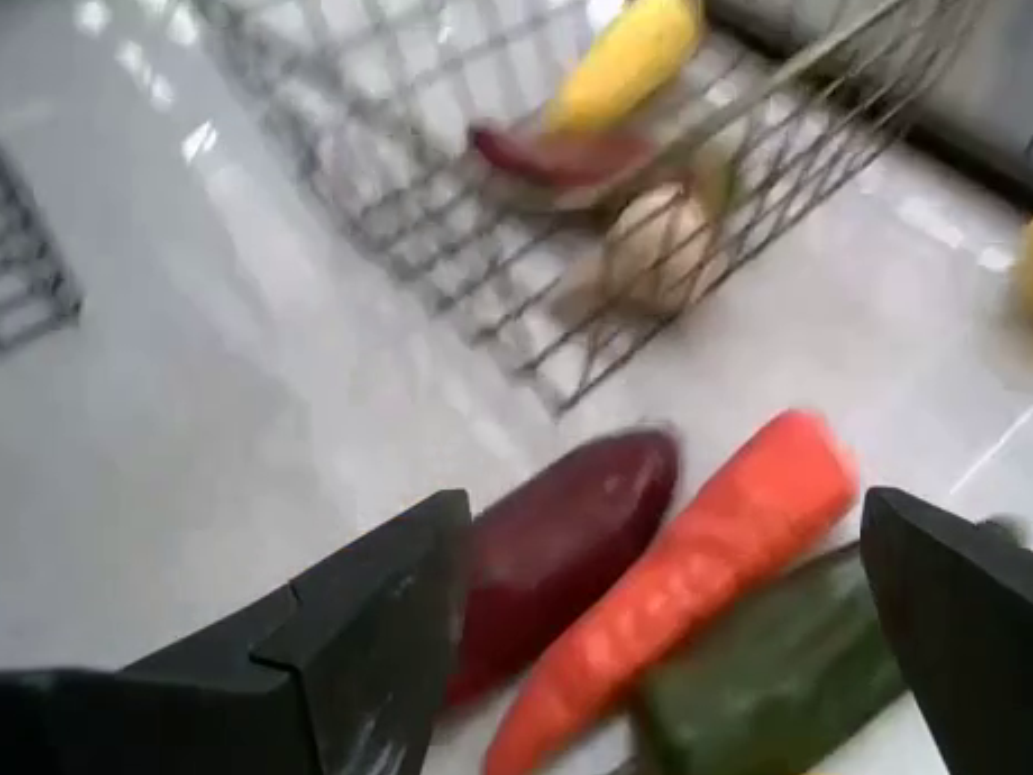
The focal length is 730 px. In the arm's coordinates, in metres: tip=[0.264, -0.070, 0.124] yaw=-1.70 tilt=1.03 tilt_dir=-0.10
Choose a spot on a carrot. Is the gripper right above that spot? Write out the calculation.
Carrot: at (778, 495)
Where the gripper would land: (657, 727)
Gap right in the image ≈ 0.040 m
Gap up in the image ≈ 0.065 m
Image right, in the arm's axes = (cos(yaw), sin(yaw)) = (cos(-1.70), sin(-1.70)) = (-0.129, -0.992)
Image up, in the arm's axes = (-sin(yaw), cos(yaw)) = (0.992, -0.129)
Move = gap right · image right + gap up · image up = 0.040 · (-0.129, -0.992) + 0.065 · (0.992, -0.129) = (0.059, -0.048) m
Target = tip + move = (0.264, -0.070) + (0.059, -0.048) = (0.323, -0.118) m
Distance to move = √(0.059² + (-0.048)²) = 0.076 m
Lined up (within 0.02 m)? 0.076 ≥ 0.02, so no
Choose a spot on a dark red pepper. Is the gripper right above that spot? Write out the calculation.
Dark red pepper: at (562, 533)
Where the gripper would land: (657, 727)
Gap right in the image ≈ -0.027 m
Gap up in the image ≈ 0.054 m
Image right, in the arm's axes = (cos(yaw), sin(yaw)) = (cos(-1.70), sin(-1.70)) = (-0.129, -0.992)
Image up, in the arm's axes = (-sin(yaw), cos(yaw)) = (0.992, -0.129)
Move = gap right · image right + gap up · image up = -0.027 · (-0.129, -0.992) + 0.054 · (0.992, -0.129) = (0.057, 0.020) m
Target = tip + move = (0.264, -0.070) + (0.057, 0.020) = (0.321, -0.050) m
Distance to move = √(0.057² + 0.020²) = 0.060 m
Lined up (within 0.02 m)? 0.060 ≥ 0.02, so no
